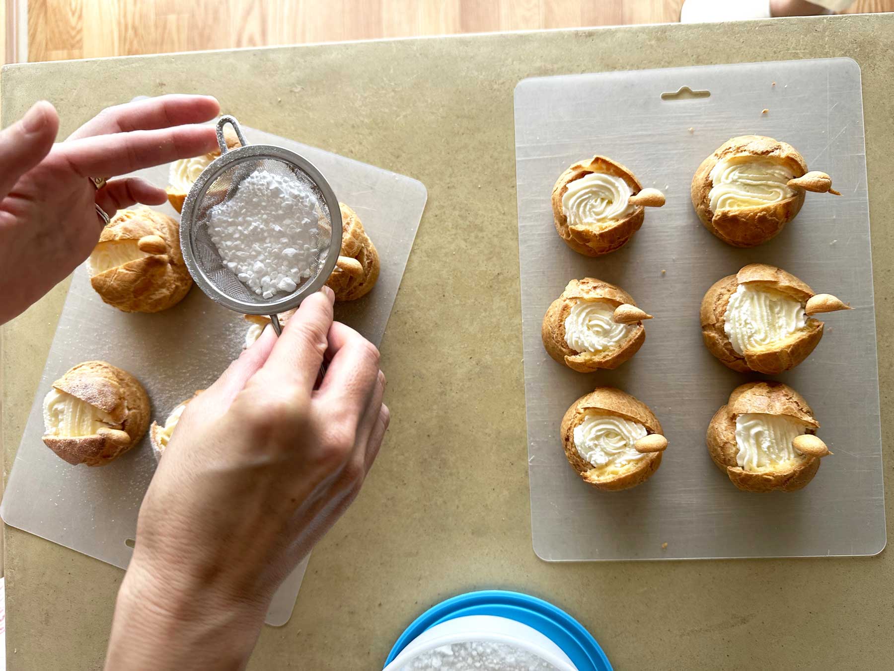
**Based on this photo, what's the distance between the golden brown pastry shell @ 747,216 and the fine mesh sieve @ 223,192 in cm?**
approx 34.7 centimetres

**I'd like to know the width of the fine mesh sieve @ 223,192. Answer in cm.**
Approximately 10.1 centimetres.

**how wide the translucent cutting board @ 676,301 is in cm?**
It's about 25.2 centimetres across.

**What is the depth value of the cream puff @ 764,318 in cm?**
Looks like 57.0 centimetres.

